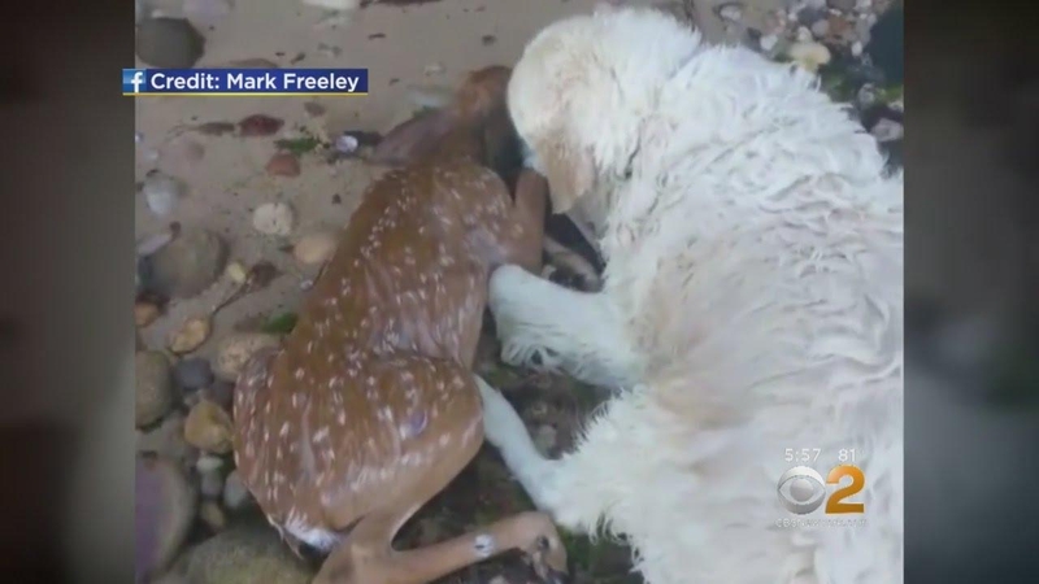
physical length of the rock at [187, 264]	11 cm
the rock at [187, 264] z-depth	162 cm
